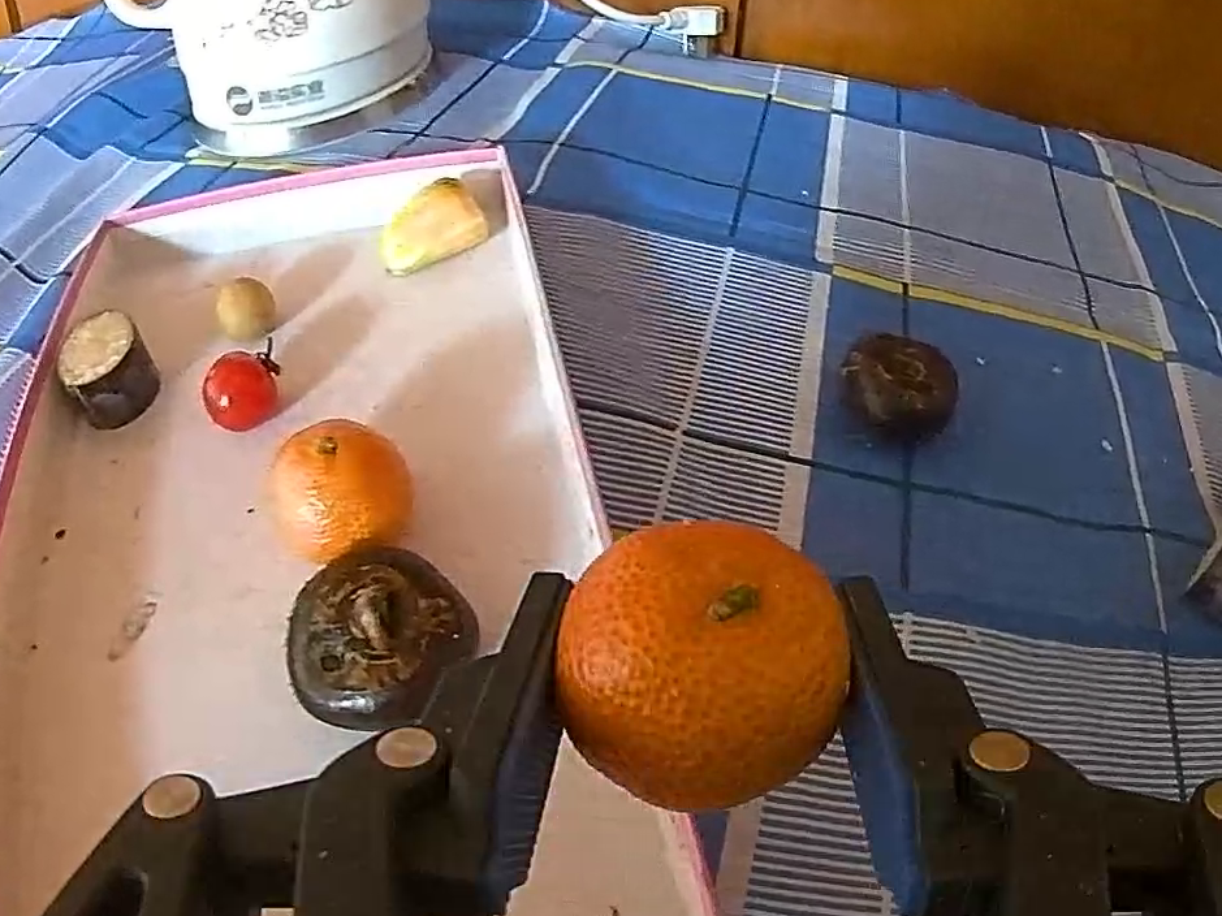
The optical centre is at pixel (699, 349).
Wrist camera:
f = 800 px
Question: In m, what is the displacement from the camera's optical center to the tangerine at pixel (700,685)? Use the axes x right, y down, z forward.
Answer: (0.000, 0.033, 0.084)

